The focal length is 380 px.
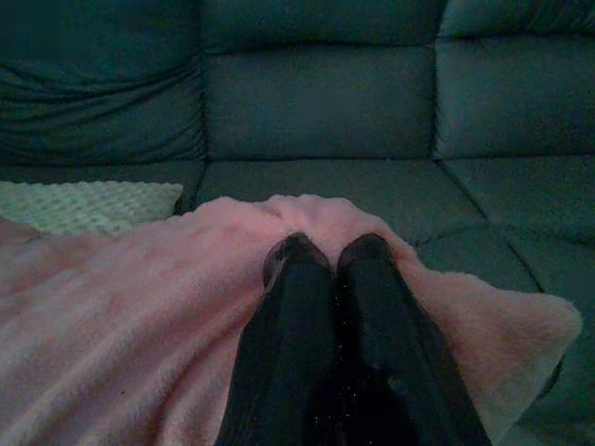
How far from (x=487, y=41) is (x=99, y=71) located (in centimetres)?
83.1

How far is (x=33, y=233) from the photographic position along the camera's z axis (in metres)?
0.161

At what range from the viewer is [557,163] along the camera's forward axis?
0.828m

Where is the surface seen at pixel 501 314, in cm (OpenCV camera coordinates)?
(4.5, 2.1, 8.2)

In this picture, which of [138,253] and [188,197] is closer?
[138,253]

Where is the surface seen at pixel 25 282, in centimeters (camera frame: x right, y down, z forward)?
(-9.1, 2.2, 12.6)

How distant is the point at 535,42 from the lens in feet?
2.728

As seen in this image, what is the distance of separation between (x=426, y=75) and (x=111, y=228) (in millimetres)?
720

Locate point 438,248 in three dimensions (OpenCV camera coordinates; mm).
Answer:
(223, 48, 590)

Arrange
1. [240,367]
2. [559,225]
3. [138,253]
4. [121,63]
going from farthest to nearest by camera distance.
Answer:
[121,63]
[559,225]
[138,253]
[240,367]

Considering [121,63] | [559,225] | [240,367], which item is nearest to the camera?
[240,367]

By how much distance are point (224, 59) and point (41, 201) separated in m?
0.479

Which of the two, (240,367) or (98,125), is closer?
(240,367)

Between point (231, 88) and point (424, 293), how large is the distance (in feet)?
2.738

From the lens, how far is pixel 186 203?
0.709 metres

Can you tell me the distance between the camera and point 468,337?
0.250 ft

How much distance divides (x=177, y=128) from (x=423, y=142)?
0.560 m

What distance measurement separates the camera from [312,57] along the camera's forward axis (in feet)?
2.729

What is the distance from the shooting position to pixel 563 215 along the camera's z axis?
2.141 ft

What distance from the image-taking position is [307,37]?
818 mm

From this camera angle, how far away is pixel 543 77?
0.828 m

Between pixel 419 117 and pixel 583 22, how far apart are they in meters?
0.398
